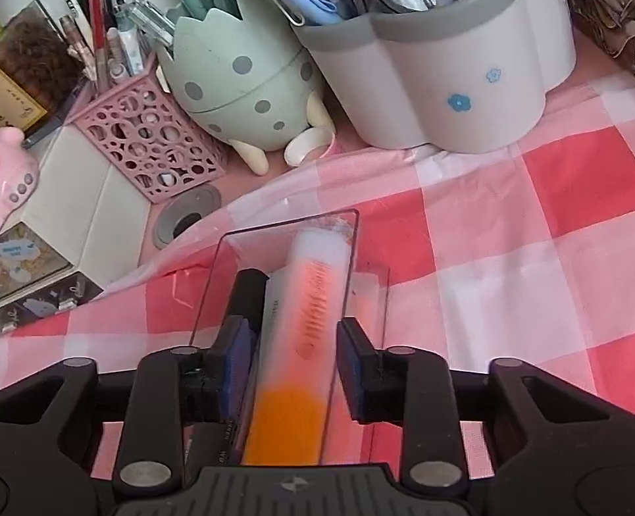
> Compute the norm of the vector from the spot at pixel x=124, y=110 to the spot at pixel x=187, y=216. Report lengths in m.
Estimated: 0.09 m.
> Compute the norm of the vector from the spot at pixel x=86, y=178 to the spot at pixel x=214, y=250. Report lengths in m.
Estimated: 0.11 m.
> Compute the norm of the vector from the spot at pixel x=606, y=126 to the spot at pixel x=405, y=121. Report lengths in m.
Estimated: 0.11 m.
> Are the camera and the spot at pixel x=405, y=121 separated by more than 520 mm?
no
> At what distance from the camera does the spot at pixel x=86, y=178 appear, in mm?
301 mm from the camera.
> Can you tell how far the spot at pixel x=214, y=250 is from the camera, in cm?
Roughly 28 cm.
